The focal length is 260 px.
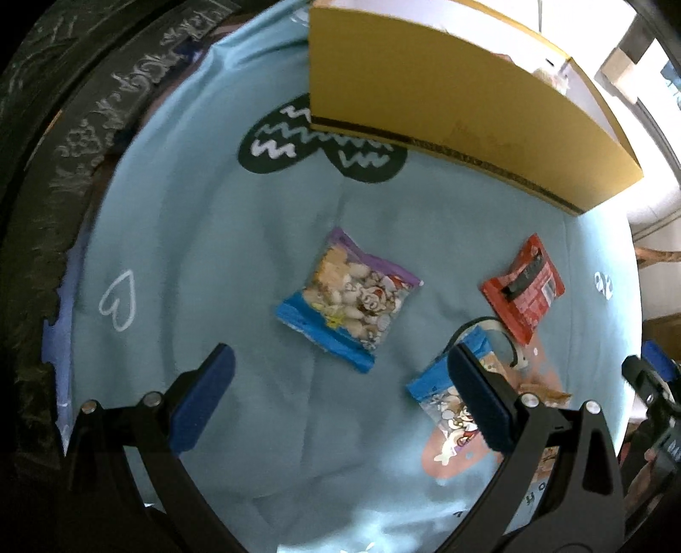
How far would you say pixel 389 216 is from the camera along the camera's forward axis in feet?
0.637

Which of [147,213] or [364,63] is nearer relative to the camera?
[364,63]

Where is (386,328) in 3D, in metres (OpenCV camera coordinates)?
(0.031, 0.037, 0.174)

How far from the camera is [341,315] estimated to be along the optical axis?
0.172 meters

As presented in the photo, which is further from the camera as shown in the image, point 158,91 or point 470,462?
point 158,91

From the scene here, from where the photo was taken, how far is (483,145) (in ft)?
0.589

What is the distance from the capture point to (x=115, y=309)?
0.156 m

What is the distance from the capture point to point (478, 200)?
0.204m

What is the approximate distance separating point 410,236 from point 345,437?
153mm

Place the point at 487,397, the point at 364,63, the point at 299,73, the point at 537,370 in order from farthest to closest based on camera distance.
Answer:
the point at 299,73 → the point at 537,370 → the point at 364,63 → the point at 487,397

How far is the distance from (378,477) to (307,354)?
0.109 m

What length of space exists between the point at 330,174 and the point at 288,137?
0.057 m

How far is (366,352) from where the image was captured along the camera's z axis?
0.553ft

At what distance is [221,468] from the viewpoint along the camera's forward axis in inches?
5.42

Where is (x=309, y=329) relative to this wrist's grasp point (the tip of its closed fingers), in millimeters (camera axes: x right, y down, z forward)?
(-20, 2, 38)

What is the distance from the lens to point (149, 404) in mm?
57

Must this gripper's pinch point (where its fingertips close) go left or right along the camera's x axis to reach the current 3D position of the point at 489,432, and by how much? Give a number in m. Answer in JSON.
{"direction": "right", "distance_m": 0.049}

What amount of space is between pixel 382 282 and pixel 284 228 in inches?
3.16

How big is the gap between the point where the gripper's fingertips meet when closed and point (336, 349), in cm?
3.9

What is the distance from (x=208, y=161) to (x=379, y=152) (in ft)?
0.497

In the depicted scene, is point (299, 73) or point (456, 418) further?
point (299, 73)

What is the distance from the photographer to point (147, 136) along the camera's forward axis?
17.4 centimetres

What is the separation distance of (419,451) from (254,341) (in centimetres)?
14.3

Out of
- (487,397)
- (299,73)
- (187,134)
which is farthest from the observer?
(299,73)

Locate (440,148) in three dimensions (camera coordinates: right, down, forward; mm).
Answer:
(88, -110, 200)

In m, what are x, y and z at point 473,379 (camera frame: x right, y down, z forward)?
(0.048, 0.038, 0.081)

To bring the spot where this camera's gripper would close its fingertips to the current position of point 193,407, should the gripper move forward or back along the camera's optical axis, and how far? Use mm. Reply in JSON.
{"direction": "back", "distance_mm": 64}
